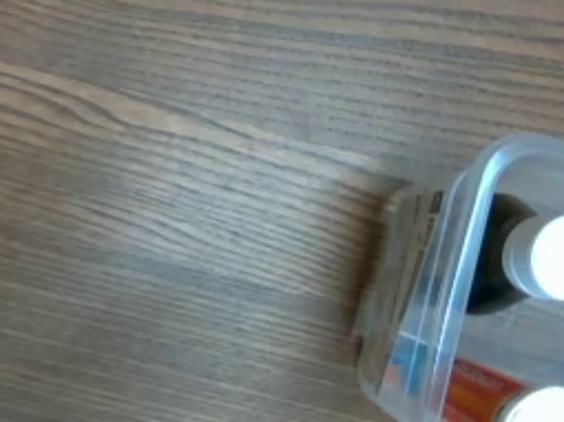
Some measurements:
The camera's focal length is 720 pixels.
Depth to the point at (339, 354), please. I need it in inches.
Maybe 14.0 in.

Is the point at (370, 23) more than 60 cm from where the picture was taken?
no

